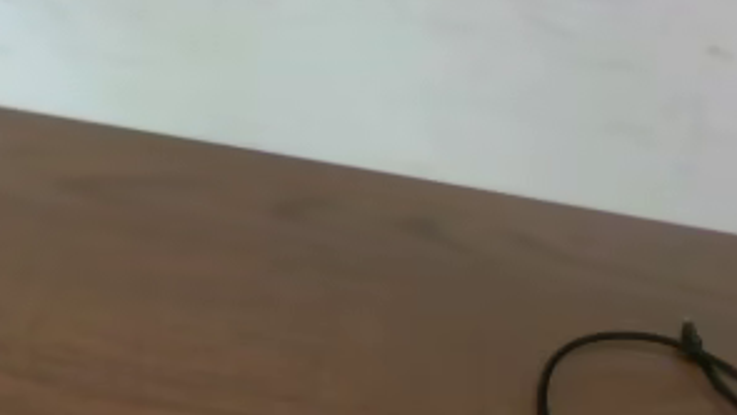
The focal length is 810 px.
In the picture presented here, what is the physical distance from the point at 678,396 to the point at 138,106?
401 mm

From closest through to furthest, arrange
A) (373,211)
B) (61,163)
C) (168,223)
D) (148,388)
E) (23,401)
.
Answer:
(23,401) → (148,388) → (168,223) → (61,163) → (373,211)

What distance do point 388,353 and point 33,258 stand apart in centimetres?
19.6

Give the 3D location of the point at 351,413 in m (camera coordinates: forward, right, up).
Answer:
(0.368, -0.009, -0.094)

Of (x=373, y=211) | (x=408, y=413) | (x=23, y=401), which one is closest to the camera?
(x=23, y=401)

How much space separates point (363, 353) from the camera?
0.413 metres

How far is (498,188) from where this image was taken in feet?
2.089

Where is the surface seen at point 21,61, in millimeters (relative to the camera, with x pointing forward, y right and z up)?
(569, -252, 107)

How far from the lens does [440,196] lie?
608 mm

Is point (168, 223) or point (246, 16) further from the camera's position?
point (246, 16)

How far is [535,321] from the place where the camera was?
481mm

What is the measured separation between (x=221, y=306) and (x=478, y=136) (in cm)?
27.2

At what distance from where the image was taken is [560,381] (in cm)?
43.2

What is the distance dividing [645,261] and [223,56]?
32.6 centimetres

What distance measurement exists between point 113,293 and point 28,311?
46 mm

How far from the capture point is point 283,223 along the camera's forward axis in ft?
1.689

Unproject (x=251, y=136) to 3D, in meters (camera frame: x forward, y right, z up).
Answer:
(0.605, -0.089, 0.053)

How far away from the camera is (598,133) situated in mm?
623

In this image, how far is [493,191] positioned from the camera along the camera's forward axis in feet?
2.093

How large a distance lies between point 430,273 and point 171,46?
0.246 metres

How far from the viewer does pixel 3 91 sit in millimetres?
578

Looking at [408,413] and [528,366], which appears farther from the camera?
[528,366]

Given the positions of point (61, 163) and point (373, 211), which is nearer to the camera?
point (61, 163)
